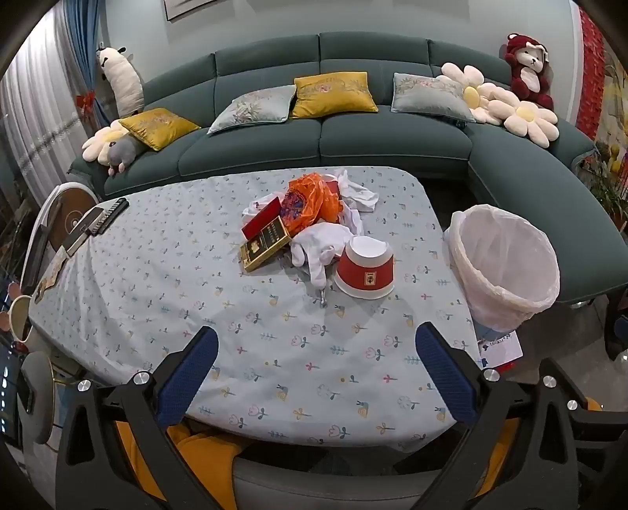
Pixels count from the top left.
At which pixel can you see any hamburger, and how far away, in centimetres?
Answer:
Hamburger not found.
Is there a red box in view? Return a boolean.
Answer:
True
